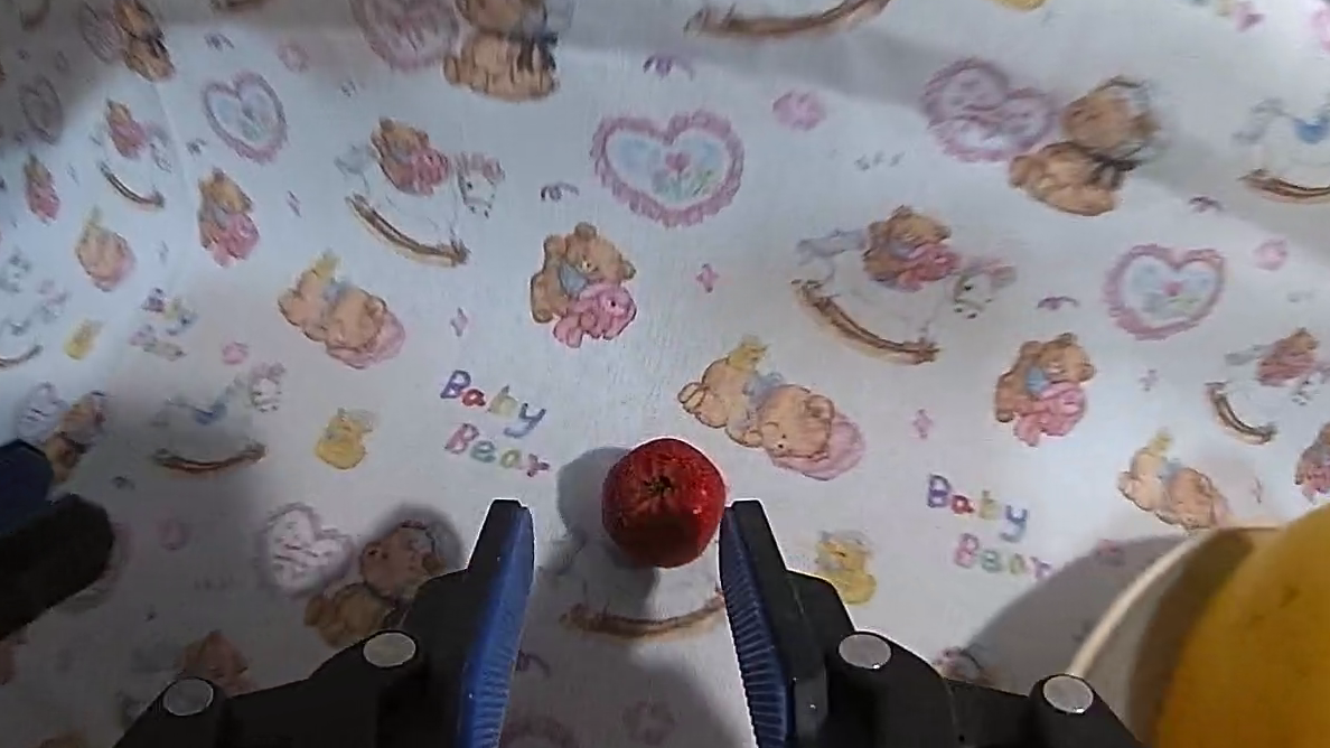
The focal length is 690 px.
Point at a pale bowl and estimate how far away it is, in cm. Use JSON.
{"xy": [1107, 628], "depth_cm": 10.6}
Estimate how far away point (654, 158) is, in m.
0.16
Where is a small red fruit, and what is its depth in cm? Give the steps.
Location: (662, 501)
Opposite edges: (664, 437), (664, 569)
Apparent size = 569 - 437 = 132 px
True size ≈ 2.9 cm
Depth = focal length · true size / apparent size = 690 · 2.9 / 132 = 15.2 cm
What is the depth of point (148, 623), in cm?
13.3
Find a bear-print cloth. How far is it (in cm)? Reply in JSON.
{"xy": [738, 124], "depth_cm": 14.3}
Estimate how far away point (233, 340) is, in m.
0.20
